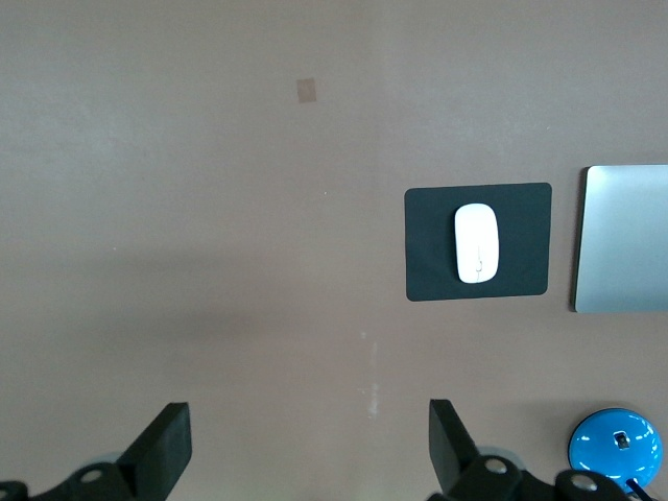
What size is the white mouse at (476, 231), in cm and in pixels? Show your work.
True span ≈ 11.0 cm
Opposite edges: (475, 203), (479, 281)
Span in the image = sqrt((479 - 475)^2 + (281 - 203)^2) = 78 px
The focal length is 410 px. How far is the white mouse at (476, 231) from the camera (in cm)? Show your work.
Depth = focal length * true span / span in the image = 410 * 11.0 / 78 = 57.8 cm
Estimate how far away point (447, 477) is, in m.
0.123
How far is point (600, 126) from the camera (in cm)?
54.6
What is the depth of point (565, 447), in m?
0.633
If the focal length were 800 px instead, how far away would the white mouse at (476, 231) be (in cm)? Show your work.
Depth = focal length * true span / span in the image = 800 * 11.0 / 78 = 112.8 cm
